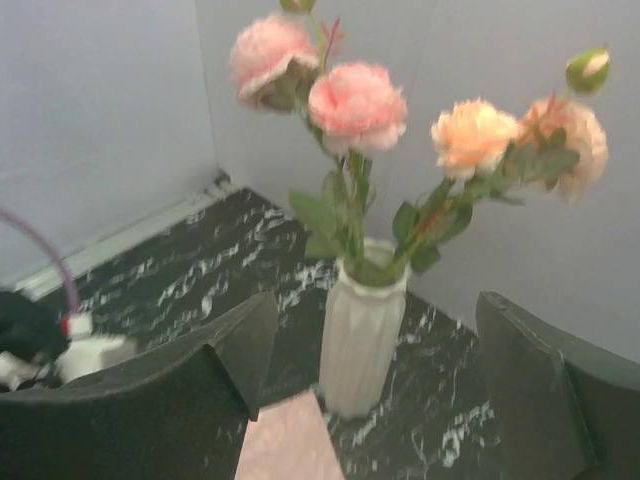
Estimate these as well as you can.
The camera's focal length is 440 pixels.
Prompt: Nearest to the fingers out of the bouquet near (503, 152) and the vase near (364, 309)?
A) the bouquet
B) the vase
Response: A

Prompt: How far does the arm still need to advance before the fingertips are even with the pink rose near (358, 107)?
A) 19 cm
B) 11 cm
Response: A

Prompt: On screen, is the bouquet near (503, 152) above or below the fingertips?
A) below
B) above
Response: B

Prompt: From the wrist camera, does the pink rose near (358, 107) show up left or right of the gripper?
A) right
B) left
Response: B

